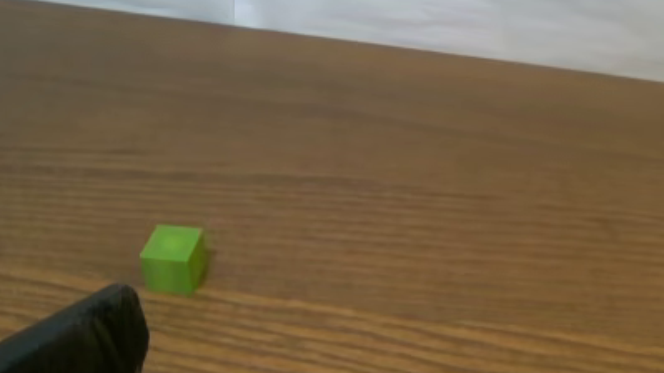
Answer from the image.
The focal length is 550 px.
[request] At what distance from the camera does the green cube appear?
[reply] It's roughly 11.9 inches from the lens.
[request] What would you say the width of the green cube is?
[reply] I'd put it at 1.4 inches.
